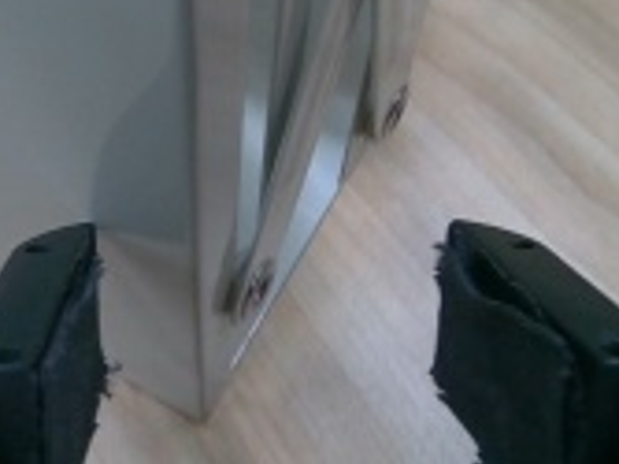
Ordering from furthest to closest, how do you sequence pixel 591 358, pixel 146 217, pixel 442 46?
pixel 442 46
pixel 146 217
pixel 591 358

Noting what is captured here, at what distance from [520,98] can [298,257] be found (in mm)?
70

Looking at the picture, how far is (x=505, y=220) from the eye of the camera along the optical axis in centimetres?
17.5

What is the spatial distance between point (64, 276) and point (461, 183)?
113 millimetres

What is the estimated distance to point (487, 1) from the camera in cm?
21.1

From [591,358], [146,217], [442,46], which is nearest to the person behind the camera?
[591,358]

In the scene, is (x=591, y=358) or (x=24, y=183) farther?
(x=24, y=183)

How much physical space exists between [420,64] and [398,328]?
0.231 ft

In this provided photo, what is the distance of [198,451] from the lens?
0.141 m

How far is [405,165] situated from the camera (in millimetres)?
180

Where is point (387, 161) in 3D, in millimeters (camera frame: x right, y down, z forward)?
(16, -15, 180)

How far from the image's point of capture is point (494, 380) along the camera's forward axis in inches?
3.52

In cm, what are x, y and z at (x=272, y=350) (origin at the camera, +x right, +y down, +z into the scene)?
(-0.8, 2.3, 15.3)

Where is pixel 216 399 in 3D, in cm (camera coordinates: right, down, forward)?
(-1.7, 3.0, 14.4)

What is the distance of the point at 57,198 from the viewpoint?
0.337 feet

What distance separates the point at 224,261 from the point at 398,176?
0.262 ft

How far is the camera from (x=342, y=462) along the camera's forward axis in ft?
0.471

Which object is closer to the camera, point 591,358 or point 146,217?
point 591,358

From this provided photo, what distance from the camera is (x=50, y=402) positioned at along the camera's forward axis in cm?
7.0

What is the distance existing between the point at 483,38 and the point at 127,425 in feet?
0.416

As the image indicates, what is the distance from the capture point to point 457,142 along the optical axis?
185 mm

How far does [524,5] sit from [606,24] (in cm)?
2.0
